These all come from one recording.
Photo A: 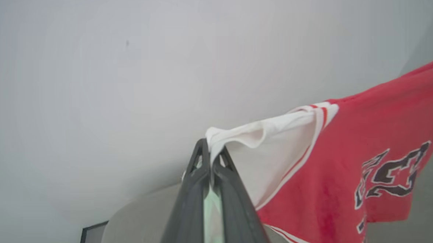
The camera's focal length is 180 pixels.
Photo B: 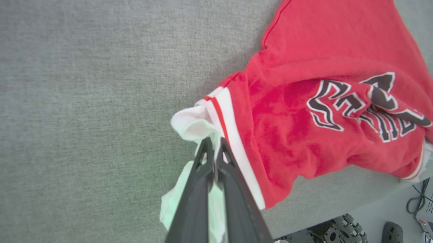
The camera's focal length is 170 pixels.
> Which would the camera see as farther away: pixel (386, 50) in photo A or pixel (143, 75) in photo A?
pixel (386, 50) in photo A
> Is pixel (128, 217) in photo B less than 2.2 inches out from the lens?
no
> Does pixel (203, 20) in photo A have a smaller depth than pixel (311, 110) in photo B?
no
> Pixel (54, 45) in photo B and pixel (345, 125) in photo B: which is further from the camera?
pixel (345, 125) in photo B
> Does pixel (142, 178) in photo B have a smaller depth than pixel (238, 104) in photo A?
yes
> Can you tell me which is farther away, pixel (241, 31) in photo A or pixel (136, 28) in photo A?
pixel (241, 31) in photo A
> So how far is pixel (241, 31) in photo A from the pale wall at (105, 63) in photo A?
approximately 10.4 inches
